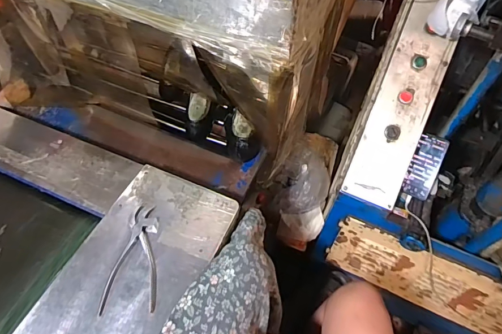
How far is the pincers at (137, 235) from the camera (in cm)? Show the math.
Edge pixels: (154, 206), (97, 315)
Actual span across the view: about 21.6 cm
Span in pixels = sqrt((154 - 97)^2 + (315 - 206)^2) = 123 px
Focal length: about 370 px
Depth = focal length * actual span / span in pixels = 370 * 21.6 / 123 = 65.0 cm
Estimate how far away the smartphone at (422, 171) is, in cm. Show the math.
Edge pixels: (436, 136), (413, 198)
Actual span across the view: about 16.2 cm
Span in pixels = sqrt((436 - 413)^2 + (198 - 136)^2) = 66 px
Depth = focal length * actual span / span in pixels = 370 * 16.2 / 66 = 90.8 cm
